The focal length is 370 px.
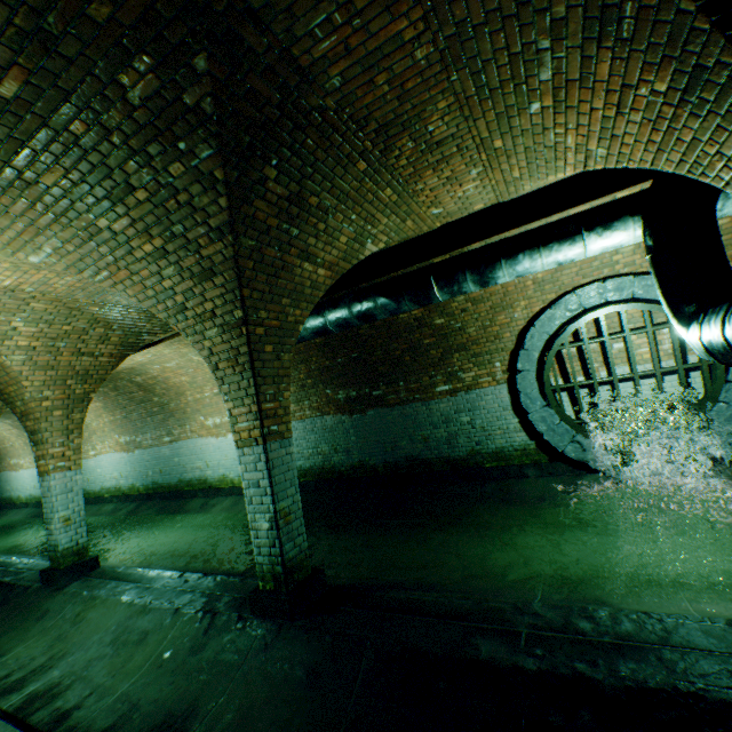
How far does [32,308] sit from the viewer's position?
210 inches

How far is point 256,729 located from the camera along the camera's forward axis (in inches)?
113

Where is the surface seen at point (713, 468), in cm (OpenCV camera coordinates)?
(558, 165, 588)

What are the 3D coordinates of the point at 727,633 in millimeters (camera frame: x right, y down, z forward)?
(2550, 1881, 2578)

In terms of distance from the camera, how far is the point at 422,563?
551 cm

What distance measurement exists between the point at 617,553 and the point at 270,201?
5913 millimetres

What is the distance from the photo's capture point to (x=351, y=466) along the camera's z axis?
9305 millimetres

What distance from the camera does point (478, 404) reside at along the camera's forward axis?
25.6 feet

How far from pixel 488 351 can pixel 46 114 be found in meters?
7.13

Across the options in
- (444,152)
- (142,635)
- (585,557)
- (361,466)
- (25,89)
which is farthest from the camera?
(361,466)

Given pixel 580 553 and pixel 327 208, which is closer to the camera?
pixel 327 208

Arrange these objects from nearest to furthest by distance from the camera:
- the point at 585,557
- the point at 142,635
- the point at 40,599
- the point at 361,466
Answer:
the point at 142,635, the point at 585,557, the point at 40,599, the point at 361,466

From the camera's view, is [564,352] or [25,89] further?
[564,352]

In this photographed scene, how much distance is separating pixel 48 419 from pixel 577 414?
31.3 feet

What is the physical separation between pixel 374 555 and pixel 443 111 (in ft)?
20.1

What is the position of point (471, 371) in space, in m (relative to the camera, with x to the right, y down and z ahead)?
(2.27, 0.11, 7.84)

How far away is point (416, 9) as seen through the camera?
89.0 inches

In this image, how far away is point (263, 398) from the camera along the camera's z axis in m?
4.07

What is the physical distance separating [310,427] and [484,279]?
248 inches

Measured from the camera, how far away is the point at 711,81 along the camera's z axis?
213cm

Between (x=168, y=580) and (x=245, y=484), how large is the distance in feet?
8.87

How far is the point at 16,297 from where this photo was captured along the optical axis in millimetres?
5035

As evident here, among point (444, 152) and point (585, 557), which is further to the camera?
point (585, 557)
